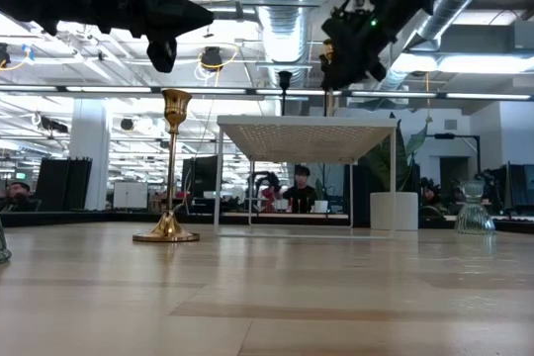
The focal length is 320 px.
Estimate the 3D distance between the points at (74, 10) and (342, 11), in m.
0.389
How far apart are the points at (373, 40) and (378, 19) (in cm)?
3.2
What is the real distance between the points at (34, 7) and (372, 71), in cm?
53.5
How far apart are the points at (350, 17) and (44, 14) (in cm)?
43.9
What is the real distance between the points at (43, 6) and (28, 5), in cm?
1.4
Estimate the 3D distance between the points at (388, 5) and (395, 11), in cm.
1.5
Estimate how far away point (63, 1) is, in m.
0.389
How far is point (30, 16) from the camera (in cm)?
38.5
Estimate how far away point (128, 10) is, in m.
0.404
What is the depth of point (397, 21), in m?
0.519
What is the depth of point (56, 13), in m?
0.405
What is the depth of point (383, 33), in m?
0.527
